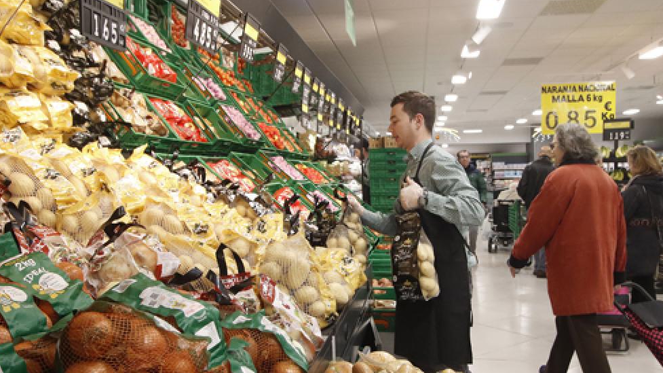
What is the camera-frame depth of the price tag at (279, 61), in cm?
436.7
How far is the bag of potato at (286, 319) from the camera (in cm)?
138.9
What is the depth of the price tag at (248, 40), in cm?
345.5
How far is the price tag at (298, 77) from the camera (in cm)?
496.5
